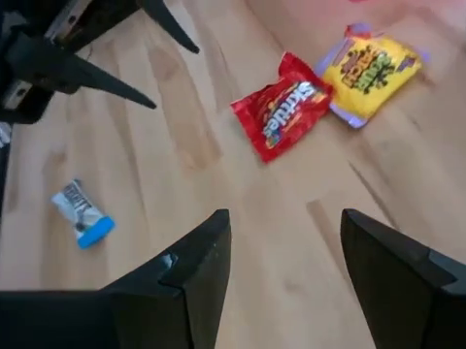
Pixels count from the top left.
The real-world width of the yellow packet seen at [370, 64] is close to 0.07 m.
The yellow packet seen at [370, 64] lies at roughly 0.25 m from the camera.
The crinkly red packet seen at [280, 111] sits 0.26 m from the camera.
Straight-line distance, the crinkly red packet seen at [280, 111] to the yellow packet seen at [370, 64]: 0.08 m.
